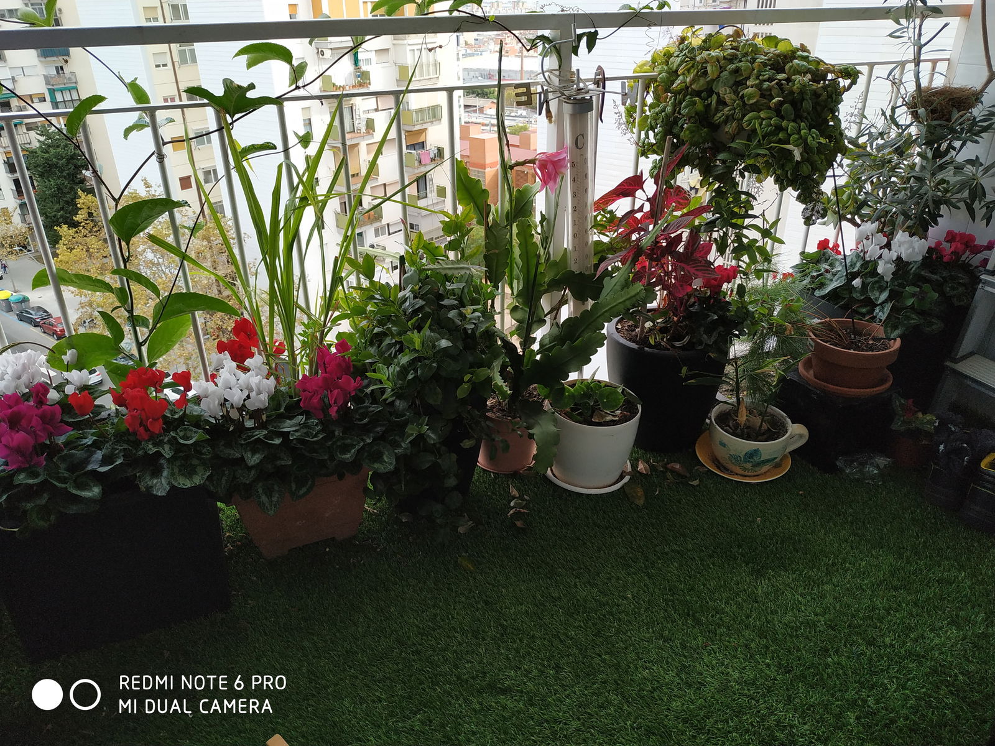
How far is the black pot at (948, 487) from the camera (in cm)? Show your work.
Opposite edges: (925, 480), (964, 495)
True size ≈ 9.8 cm
Size in the image = √((964 − 925)² + (495 − 480)²) = 42 px
Focal length ≈ 690 px
Depth = focal length × true size ÷ size in the image = 690 × 9.8 ÷ 42 = 161.0 cm
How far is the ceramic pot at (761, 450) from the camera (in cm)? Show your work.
Opposite edges: (709, 437), (808, 437)
True size ≈ 25.1 cm
Size in the image = 808 − 709 = 99 px
Depth = focal length × true size ÷ size in the image = 690 × 25.1 ÷ 99 = 174.9 cm
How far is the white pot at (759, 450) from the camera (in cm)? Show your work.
Opposite edges: (709, 437), (808, 437)
True size ≈ 25.0 cm
Size in the image = 808 − 709 = 99 px
Depth = focal length × true size ÷ size in the image = 690 × 25.0 ÷ 99 = 174.2 cm
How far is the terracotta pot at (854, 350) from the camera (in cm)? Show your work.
Opposite edges: (810, 354), (898, 354)
True size ≈ 22.1 cm
Size in the image = 898 − 810 = 88 px
Depth = focal length × true size ÷ size in the image = 690 × 22.1 ÷ 88 = 173.3 cm
